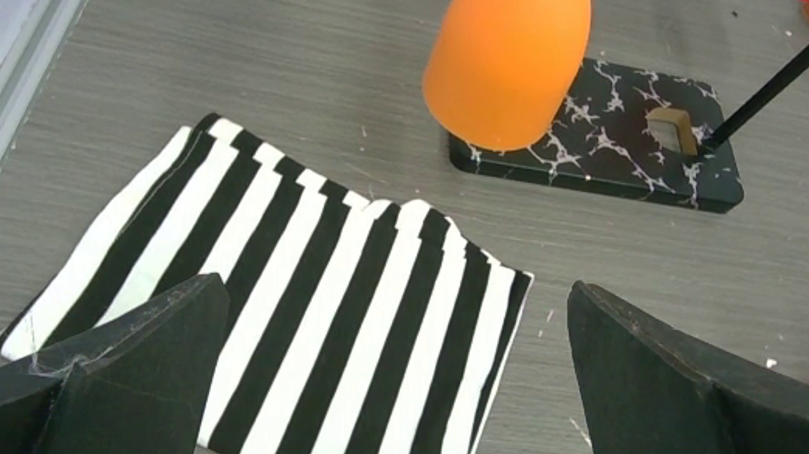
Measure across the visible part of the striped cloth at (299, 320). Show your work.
Actual span ≈ 28.6 cm
Endpoints: (86, 231), (491, 400)
Apparent span = √((491 - 86)² + (400 - 231)²) = 439 px
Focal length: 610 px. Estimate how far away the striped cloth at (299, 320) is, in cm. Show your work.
Distance = focal length × actual span / apparent span = 610 × 28.6 / 439 = 39.7 cm
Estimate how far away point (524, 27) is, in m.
0.284
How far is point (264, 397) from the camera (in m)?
0.369
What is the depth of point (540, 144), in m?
0.498
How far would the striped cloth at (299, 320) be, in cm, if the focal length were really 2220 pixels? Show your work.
Distance = focal length × actual span / apparent span = 2220 × 28.6 / 439 = 144.6 cm
